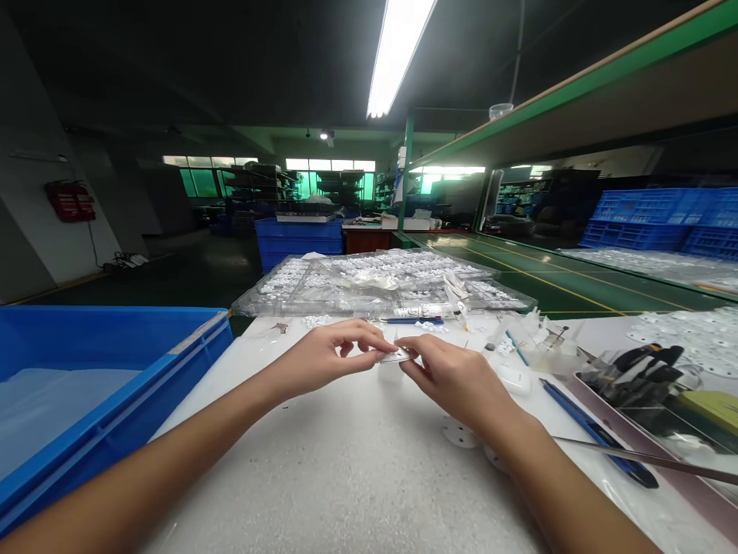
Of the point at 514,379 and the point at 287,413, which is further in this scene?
the point at 514,379

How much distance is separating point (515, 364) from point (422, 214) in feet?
6.23

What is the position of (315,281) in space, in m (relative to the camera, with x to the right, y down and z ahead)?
(-0.154, 0.016, 0.676)

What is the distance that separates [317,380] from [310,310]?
0.35 meters

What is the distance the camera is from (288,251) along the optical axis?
198.0cm

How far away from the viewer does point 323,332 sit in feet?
0.77

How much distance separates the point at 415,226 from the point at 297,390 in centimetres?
194.2

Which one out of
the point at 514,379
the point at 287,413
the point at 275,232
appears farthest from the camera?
the point at 275,232

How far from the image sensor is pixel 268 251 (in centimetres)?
197.8

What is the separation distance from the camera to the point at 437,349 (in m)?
0.23

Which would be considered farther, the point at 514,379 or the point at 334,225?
the point at 334,225

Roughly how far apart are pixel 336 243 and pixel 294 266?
1.25 metres

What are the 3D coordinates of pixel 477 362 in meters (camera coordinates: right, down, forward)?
(0.099, 0.103, 0.228)

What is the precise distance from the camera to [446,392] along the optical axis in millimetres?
219

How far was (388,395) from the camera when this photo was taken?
31.5 centimetres

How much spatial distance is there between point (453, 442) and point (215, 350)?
0.39 meters

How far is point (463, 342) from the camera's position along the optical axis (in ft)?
1.43

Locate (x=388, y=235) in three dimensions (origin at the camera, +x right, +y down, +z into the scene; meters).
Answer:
(0.165, -0.498, 2.150)

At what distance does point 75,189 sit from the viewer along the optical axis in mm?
1864

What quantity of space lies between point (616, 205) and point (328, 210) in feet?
5.88

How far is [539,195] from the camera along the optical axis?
6.19 m

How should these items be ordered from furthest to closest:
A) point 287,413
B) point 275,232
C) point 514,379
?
point 275,232 → point 514,379 → point 287,413
